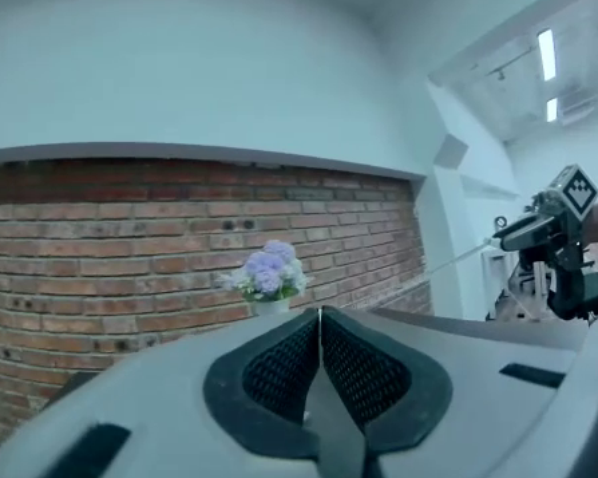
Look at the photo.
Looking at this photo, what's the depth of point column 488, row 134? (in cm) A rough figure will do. 230
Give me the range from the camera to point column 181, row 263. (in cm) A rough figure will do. 60
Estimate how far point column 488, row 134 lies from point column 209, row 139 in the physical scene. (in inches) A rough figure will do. 163
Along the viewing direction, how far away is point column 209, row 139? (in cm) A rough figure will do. 54
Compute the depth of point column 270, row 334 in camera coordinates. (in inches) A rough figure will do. 3
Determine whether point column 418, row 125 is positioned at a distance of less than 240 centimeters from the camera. yep
